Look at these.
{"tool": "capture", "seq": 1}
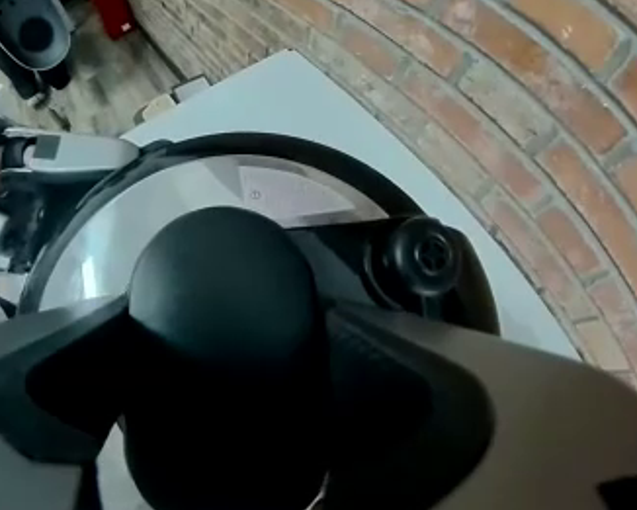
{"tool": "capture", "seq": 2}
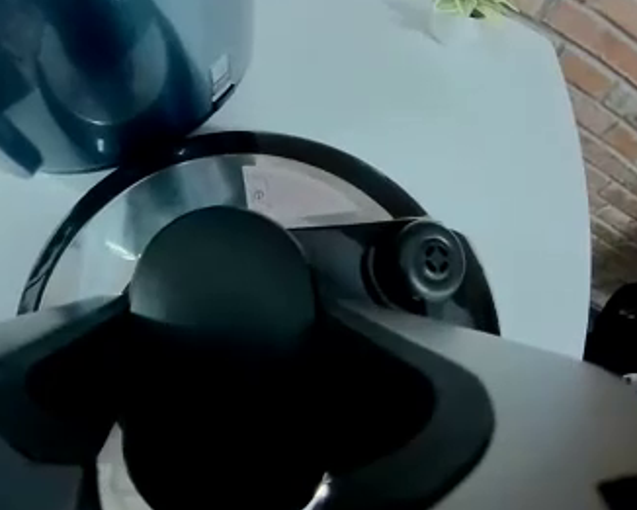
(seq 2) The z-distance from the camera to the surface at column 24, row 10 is 0.044 m.
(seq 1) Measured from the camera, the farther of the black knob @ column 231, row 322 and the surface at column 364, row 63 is the surface at column 364, row 63.
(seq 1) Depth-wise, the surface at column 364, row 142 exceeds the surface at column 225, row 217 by 0.336 m.
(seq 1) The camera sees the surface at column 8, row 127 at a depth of 0.118 m.
